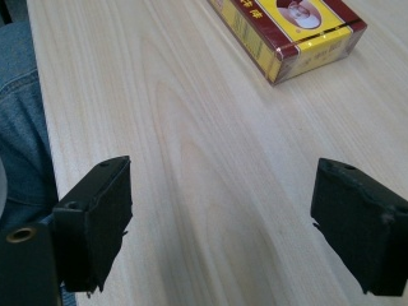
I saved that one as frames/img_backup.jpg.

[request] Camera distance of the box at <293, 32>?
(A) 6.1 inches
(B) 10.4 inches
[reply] A
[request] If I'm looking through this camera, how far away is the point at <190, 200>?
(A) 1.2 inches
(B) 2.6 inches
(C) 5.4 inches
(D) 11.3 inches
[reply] C
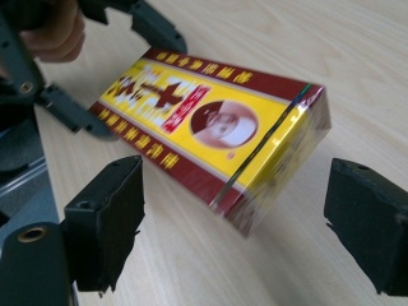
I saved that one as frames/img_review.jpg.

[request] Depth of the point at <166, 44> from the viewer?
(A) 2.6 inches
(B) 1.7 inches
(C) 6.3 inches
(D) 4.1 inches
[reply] C
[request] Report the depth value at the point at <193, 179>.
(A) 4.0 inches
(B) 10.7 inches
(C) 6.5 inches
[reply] A
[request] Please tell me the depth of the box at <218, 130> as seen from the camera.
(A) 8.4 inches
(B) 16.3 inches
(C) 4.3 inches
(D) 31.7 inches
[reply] C
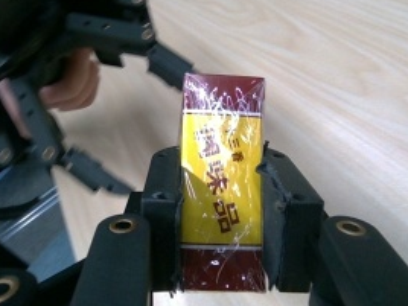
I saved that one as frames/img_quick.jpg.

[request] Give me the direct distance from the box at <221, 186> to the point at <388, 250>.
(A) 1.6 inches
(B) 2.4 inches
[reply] A
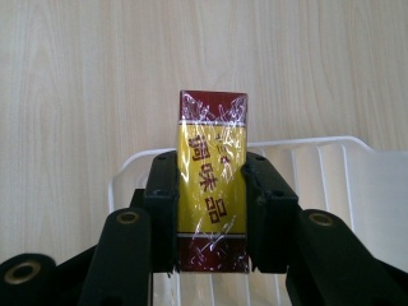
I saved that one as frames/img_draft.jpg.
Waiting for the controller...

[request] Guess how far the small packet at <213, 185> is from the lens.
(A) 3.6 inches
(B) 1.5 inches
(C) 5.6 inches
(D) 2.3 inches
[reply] A
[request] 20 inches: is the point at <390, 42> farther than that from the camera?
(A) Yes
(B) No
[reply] B
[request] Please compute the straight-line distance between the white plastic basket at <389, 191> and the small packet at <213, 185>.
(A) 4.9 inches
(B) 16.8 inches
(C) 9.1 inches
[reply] C
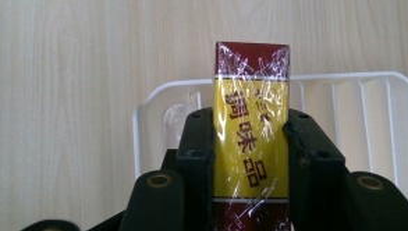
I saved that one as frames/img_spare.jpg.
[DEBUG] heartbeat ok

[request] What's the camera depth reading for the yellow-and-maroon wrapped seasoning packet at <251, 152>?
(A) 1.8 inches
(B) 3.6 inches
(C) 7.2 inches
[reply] B
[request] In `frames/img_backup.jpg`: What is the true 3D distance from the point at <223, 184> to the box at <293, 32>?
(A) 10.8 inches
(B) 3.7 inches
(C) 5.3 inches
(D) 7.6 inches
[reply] B
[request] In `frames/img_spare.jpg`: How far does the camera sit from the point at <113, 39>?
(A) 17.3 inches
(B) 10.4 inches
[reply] B
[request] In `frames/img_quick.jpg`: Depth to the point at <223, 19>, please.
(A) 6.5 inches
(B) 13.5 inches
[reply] B
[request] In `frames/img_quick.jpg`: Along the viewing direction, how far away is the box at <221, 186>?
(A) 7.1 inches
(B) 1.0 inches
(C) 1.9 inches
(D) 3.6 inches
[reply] D
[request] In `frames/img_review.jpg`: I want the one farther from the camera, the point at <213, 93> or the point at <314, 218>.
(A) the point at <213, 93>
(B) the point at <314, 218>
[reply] B
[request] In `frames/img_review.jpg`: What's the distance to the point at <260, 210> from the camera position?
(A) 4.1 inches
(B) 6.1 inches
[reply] A
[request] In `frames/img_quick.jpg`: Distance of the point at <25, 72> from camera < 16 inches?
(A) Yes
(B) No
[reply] A
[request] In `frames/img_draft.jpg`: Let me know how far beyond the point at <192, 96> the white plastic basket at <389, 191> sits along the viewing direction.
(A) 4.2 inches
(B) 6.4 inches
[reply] B
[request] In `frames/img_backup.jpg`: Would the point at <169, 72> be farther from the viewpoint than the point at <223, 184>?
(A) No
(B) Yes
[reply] B
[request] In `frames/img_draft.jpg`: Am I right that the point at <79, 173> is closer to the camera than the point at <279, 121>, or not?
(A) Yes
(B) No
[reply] A
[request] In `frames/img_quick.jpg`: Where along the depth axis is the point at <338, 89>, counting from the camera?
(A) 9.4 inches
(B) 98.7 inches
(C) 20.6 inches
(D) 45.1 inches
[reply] A
